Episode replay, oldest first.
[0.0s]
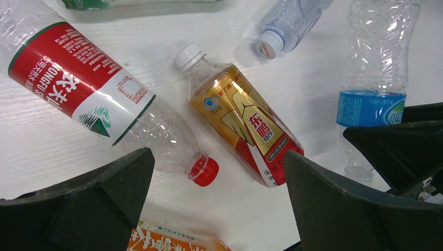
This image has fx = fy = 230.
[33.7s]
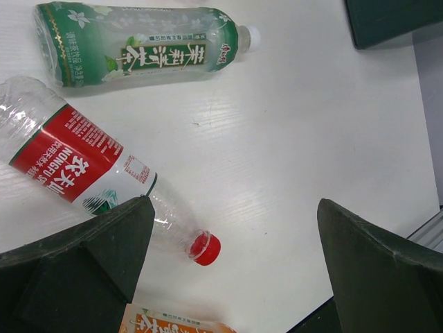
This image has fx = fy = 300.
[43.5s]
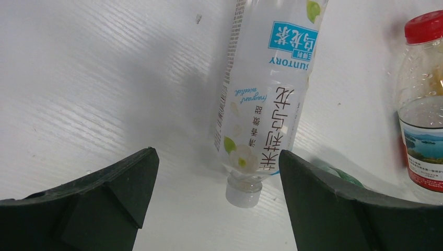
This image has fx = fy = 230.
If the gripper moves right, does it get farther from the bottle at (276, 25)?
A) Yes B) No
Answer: B
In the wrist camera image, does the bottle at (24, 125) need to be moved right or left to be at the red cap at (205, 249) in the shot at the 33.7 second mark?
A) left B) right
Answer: B
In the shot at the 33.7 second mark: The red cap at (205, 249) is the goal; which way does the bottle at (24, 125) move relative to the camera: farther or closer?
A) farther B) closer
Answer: A
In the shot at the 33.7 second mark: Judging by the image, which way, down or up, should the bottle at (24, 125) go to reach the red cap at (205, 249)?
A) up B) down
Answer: B
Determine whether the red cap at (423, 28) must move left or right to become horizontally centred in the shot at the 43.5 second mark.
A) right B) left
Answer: B
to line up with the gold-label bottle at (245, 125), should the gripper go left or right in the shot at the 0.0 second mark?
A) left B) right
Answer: B
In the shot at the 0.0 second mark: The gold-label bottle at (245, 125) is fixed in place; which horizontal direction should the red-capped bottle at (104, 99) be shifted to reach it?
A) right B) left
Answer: A
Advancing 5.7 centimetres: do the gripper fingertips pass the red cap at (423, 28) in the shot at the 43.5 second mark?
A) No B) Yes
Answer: A
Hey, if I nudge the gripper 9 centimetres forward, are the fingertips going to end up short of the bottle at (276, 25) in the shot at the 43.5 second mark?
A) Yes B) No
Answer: B
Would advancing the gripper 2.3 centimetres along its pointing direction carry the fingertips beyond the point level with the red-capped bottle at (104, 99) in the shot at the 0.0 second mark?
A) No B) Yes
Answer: A
